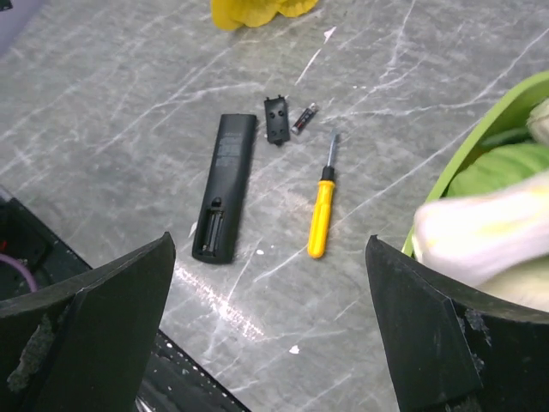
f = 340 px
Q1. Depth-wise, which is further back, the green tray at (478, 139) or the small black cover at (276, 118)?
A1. the small black cover

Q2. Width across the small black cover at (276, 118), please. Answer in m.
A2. 0.026 metres

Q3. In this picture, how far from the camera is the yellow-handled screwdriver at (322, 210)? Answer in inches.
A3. 14.0 inches

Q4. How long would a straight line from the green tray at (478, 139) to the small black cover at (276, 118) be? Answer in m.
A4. 0.224 metres

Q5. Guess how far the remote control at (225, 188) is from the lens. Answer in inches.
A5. 15.2 inches

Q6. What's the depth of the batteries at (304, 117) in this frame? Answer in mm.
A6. 404 millimetres

